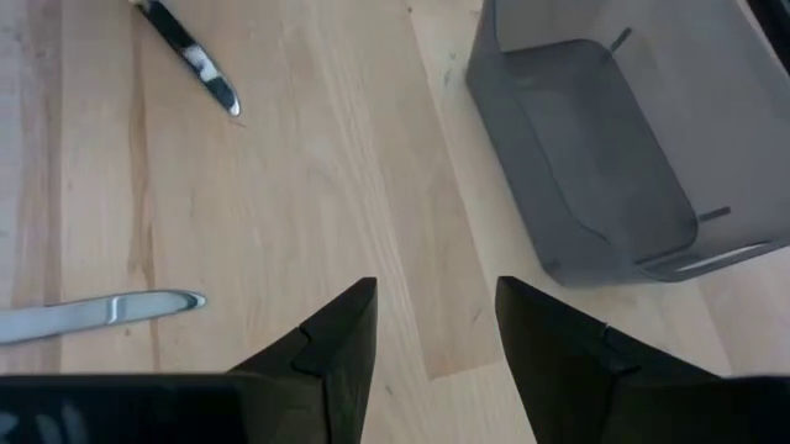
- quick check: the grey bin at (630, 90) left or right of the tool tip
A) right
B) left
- A
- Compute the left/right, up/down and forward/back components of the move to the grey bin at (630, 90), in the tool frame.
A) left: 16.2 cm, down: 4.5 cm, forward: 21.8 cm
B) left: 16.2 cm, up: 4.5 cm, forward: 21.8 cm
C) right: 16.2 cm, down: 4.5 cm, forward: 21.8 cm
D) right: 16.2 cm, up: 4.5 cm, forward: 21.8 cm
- D
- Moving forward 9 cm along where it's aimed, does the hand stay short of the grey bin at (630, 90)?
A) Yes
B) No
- A
